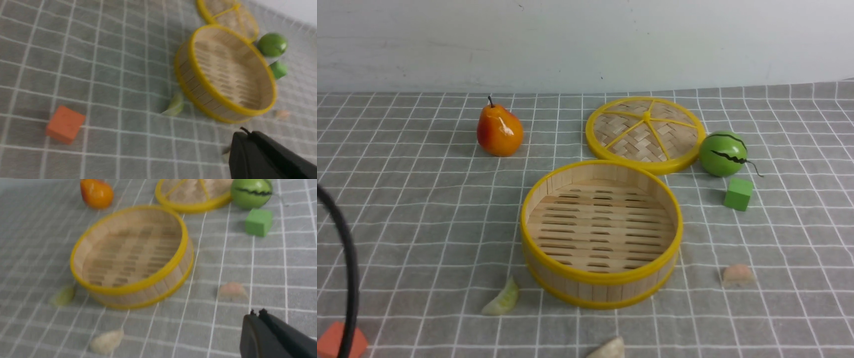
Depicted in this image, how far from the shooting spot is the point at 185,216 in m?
0.541

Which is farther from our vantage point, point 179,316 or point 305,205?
point 305,205

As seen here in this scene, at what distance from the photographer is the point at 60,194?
78.9cm

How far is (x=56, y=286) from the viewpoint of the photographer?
52.5 centimetres

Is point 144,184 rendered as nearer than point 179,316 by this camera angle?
No

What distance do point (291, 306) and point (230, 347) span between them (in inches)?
4.07

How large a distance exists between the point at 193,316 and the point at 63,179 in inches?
27.54

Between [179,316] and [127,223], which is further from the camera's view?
[127,223]

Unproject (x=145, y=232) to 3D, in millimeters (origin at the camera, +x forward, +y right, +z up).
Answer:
(503, -27, 71)

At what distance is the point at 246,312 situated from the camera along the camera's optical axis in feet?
1.198

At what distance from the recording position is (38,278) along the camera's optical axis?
0.560m

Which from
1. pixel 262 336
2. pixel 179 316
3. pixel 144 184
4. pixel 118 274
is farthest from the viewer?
pixel 144 184

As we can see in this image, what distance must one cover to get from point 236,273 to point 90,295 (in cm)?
26.8

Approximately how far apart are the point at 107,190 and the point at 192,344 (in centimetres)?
43.0

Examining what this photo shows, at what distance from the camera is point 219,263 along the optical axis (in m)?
0.434

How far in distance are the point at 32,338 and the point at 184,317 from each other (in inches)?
10.92

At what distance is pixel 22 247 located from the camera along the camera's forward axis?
66.4 centimetres

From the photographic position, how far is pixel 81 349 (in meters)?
0.409

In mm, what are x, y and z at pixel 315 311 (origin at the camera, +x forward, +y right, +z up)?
(339, 209, -57)

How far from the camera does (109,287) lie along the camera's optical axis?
0.397 m

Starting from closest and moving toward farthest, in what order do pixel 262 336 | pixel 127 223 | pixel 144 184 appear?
pixel 262 336, pixel 127 223, pixel 144 184

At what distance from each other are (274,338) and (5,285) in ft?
2.065

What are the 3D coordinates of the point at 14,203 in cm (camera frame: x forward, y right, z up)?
(85.2, -48.2, 21.7)
